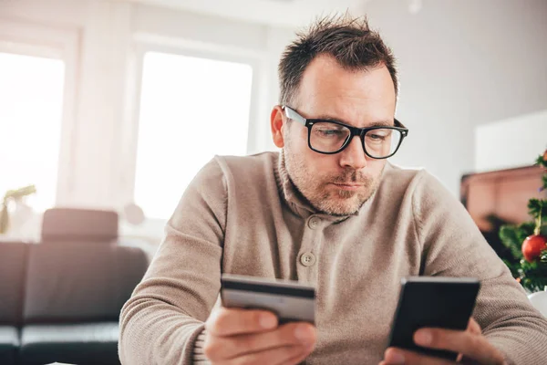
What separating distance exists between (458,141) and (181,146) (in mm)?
2724

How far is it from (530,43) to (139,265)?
248cm

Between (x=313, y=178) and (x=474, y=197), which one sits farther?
(x=474, y=197)

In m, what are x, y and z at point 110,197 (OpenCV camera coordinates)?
(-1.49, 0.14, 4.59)

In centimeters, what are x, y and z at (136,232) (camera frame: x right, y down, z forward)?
(-126, 46, 462)

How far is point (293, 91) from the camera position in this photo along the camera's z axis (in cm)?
127

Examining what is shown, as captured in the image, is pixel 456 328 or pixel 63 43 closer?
pixel 456 328

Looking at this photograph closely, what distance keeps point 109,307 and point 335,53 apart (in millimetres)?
2367

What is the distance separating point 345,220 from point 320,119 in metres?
0.26

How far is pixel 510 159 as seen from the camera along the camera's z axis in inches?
97.2

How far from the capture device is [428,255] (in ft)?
4.02

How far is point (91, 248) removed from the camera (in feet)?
10.0

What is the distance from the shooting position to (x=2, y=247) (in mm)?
2932

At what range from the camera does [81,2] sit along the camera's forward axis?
4.54 meters

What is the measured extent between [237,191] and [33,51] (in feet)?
13.3

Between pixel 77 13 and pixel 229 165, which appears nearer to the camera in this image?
pixel 229 165

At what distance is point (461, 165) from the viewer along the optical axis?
2945mm

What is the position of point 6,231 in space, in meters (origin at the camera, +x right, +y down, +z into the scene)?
(-1.94, 0.35, 3.66)

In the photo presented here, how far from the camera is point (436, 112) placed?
3281mm

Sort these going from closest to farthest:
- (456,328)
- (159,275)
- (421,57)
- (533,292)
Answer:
(456,328) → (159,275) → (533,292) → (421,57)

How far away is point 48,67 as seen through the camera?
4.60 metres

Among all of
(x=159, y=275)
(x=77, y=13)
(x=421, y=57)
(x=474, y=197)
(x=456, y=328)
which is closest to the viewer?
(x=456, y=328)

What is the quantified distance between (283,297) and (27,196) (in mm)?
3934
